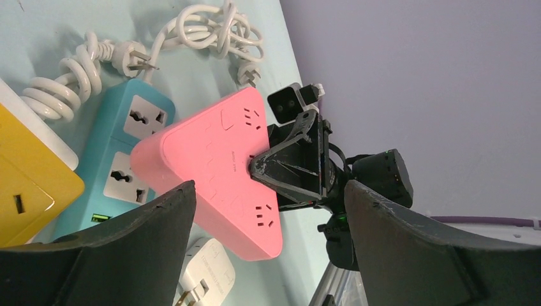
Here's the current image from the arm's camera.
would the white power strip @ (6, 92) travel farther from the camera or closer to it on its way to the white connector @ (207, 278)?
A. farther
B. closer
A.

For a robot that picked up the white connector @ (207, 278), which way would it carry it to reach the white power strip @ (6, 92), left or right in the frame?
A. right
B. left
B.

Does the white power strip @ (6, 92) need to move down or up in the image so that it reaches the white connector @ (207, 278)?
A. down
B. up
A.

